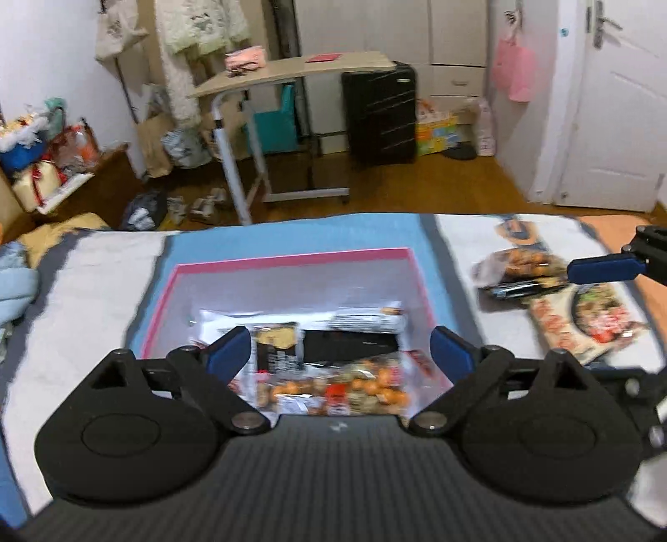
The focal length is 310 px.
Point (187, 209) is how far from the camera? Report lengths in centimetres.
144 centimeters
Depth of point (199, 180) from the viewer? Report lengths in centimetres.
164 centimeters
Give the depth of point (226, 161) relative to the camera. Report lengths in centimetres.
90 centimeters
